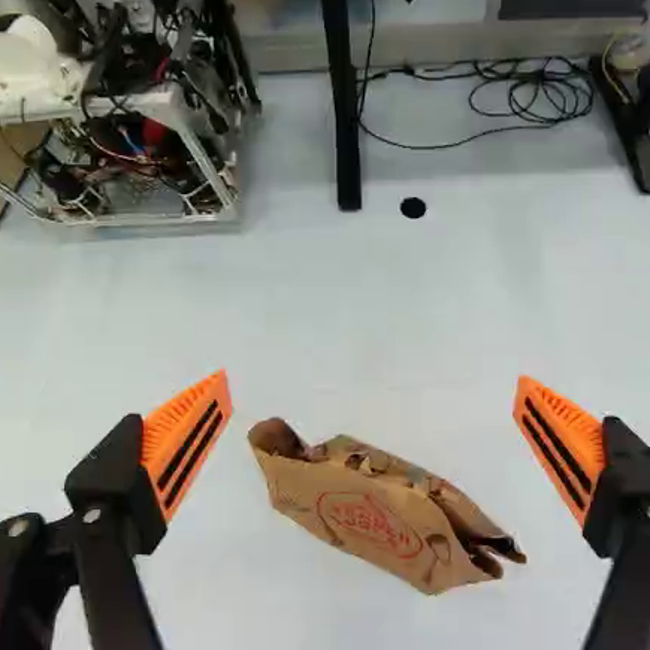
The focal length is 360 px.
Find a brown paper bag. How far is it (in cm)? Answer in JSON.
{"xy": [357, 496], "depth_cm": 52.7}
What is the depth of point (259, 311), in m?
0.892
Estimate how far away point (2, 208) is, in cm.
100.6
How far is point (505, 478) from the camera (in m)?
0.756
